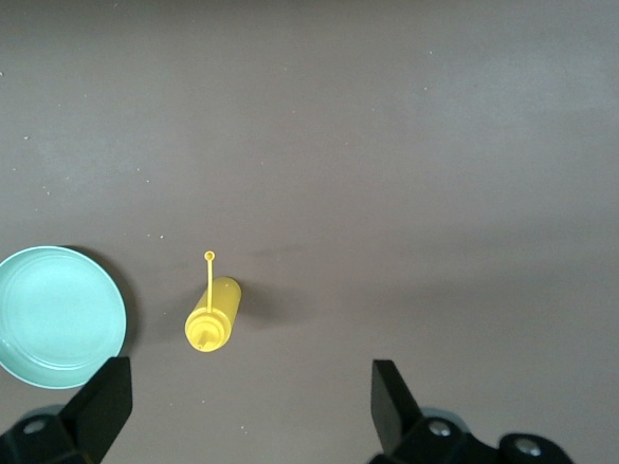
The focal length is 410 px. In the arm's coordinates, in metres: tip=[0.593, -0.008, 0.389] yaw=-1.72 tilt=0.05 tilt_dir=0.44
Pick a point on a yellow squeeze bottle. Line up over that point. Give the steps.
Yellow squeeze bottle: pixel (208, 328)
Spot straight below the gripper: (280, 242)
Error right in the picture ~ -0.070 m
Error up in the picture ~ -0.067 m
Picture right, in the arm's axes = (cos(yaw), sin(yaw)) = (cos(-1.72), sin(-1.72)) = (-0.149, -0.989)
Picture up, in the arm's axes = (-sin(yaw), cos(yaw)) = (0.989, -0.149)
Move = error right * picture right + error up * picture up = -0.070 * (-0.149, -0.989) + (-0.067) * (0.989, -0.149) = (-0.056, 0.079) m
Goal = tip + move = (0.593, -0.008) + (-0.056, 0.079) = (0.537, 0.071) m
Length of the move = sqrt((-0.056)**2 + 0.079**2) = 0.097 m
Already lined up (within 0.02 m)? 0.097 >= 0.02, so no
